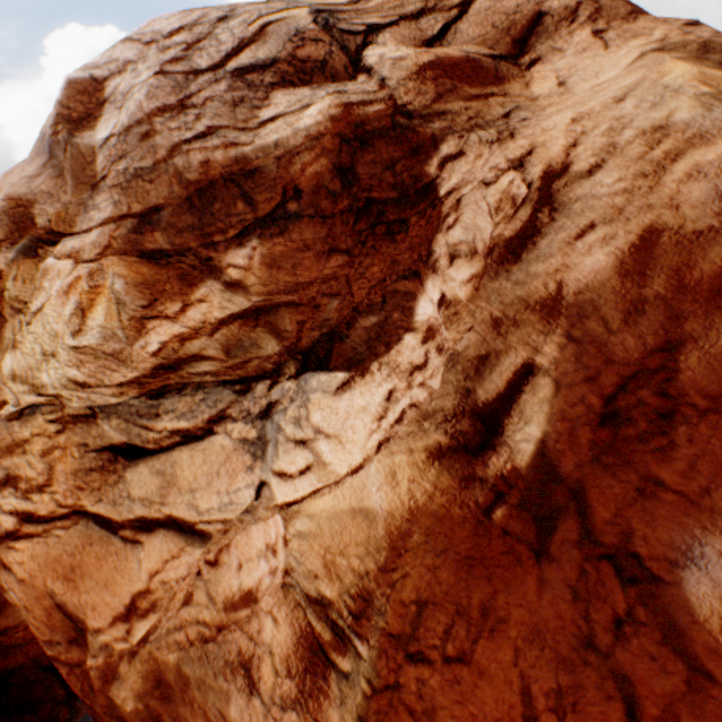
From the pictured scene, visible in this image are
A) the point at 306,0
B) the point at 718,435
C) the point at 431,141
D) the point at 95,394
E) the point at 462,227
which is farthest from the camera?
the point at 306,0

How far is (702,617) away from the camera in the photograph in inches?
259

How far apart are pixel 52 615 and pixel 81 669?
3.70ft

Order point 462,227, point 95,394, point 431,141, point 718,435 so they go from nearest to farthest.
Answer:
1. point 718,435
2. point 462,227
3. point 431,141
4. point 95,394

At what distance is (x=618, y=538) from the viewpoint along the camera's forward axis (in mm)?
7041

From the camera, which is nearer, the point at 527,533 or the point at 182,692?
the point at 527,533

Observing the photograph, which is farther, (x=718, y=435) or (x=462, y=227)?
(x=462, y=227)

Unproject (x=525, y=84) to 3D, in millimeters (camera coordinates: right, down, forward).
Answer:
(3742, -6275, 10735)

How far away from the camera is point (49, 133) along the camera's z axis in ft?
46.3

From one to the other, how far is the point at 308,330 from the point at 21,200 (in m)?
8.96

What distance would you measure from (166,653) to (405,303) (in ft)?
23.0

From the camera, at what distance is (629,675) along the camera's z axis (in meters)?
6.65

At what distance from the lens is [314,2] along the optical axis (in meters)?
13.7

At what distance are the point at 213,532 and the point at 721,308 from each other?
8.54m

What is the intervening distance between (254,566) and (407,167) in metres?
7.47

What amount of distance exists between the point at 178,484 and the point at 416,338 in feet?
16.4

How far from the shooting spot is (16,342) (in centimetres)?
1254

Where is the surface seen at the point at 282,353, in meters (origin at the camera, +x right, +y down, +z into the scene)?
(-1.48, -0.17, 10.06)

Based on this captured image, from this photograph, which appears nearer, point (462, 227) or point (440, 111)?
point (462, 227)

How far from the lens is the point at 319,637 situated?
24.2ft

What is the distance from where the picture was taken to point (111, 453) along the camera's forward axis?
406 inches

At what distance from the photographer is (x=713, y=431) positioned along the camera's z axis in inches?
263

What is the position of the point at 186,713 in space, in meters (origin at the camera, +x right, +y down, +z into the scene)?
(-2.76, 5.67, 8.88)
